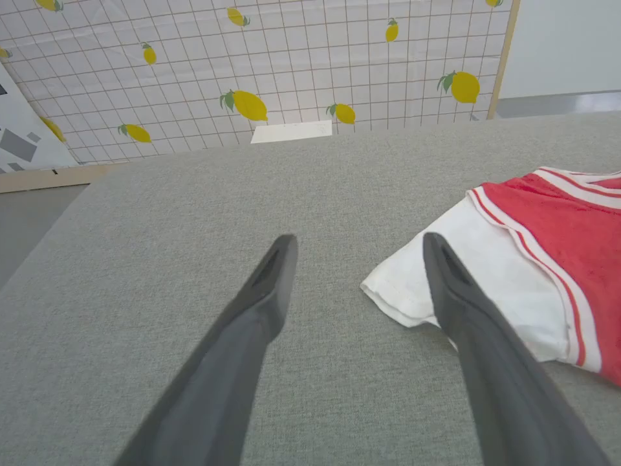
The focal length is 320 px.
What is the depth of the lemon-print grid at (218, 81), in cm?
84.6
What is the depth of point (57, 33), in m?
0.70
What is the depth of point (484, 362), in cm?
6.4
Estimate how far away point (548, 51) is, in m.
0.99
